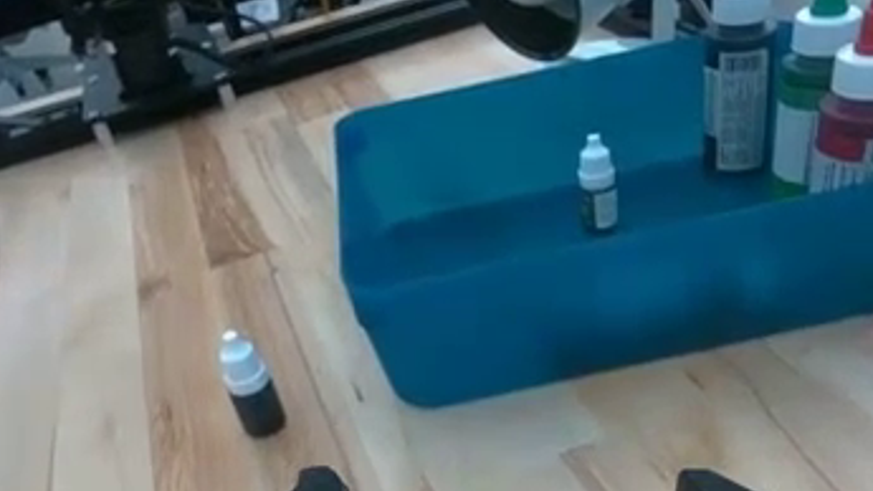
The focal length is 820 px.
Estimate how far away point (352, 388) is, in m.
0.370
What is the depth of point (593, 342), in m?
0.332
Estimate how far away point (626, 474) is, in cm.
30.3
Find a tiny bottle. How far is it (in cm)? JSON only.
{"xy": [246, 378], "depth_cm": 33.7}
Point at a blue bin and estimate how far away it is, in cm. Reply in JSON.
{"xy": [504, 302], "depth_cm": 31.1}
